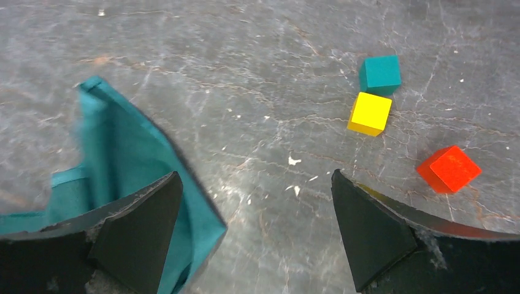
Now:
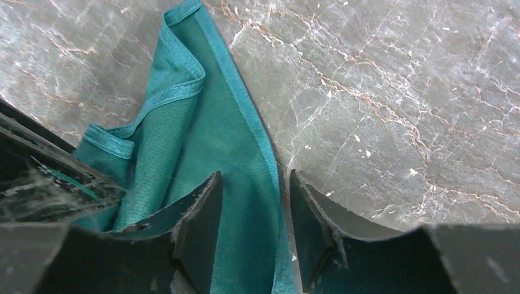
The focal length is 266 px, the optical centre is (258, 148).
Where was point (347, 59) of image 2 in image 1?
[211, 69]
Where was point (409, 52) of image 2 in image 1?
[243, 54]
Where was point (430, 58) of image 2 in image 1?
[255, 53]
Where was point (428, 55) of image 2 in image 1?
[253, 52]
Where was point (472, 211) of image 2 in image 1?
[306, 127]
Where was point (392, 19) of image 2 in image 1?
[229, 40]
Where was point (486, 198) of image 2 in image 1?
[310, 117]
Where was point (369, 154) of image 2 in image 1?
[239, 116]
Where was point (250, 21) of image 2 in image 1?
[152, 67]
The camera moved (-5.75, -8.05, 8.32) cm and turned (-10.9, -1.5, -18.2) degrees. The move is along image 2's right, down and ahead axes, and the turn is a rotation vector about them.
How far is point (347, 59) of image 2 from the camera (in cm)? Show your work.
Same point in image 1: (211, 69)
Lens distortion: small
With the camera's turn undone = (211, 69) rotated by (10.9, 1.5, 18.2) degrees = (252, 0)
Shift in x = 252 - 347 = -95 px
Pixels from centre = 252 - 258 = -6 px
Depth = (focal length * move right - pixels from centre * move ahead) / shift = (266 * (-5.75) - (-6) * 8.32) / (-95) = (-1529.5 - (-49.92)) / (-95) = -1479.58 / (-95) = 15.6 cm
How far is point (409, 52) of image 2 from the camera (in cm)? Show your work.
Same point in image 1: (243, 54)
Lens distortion: small
With the camera's turn undone = (243, 54) rotated by (10.9, 1.5, 18.2) degrees = (290, -6)
Shift in x = 290 - 409 = -119 px
Pixels from centre = 290 - 258 = 32 px
Depth = (focal length * move right - pixels from centre * move ahead) / shift = (266 * (-5.75) - 32 * 8.32) / (-119) = (-1529.5 - 266.24) / (-119) = -1795.74 / (-119) = 15.1 cm
